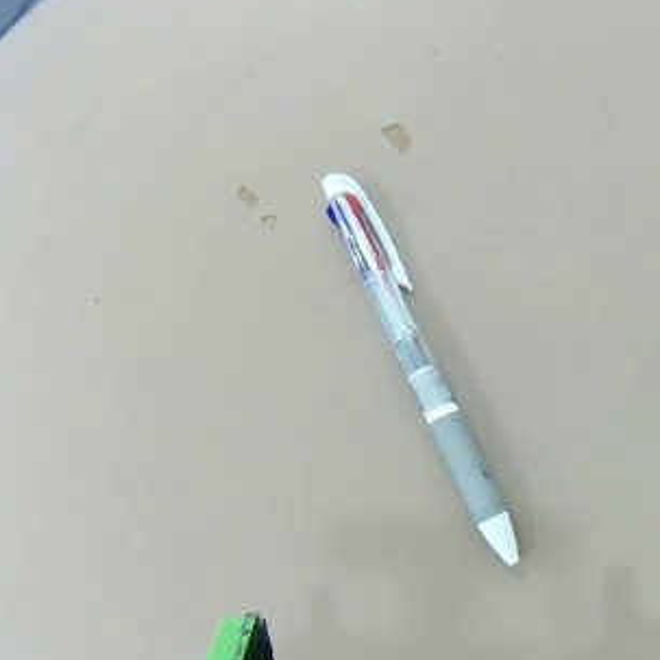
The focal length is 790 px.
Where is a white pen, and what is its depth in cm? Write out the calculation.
Position in the image: (419, 367)
Edge pixels: (336, 176), (516, 563)
Apparent size = √((516 − 336)² + (563 − 176)²) = 427 px
True size ≈ 14.1 cm
Distance = focal length × true size ÷ apparent size = 790 × 14.1 ÷ 427 = 26.1 cm
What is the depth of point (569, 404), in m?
0.25
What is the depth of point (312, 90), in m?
0.27
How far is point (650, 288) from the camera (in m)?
0.25
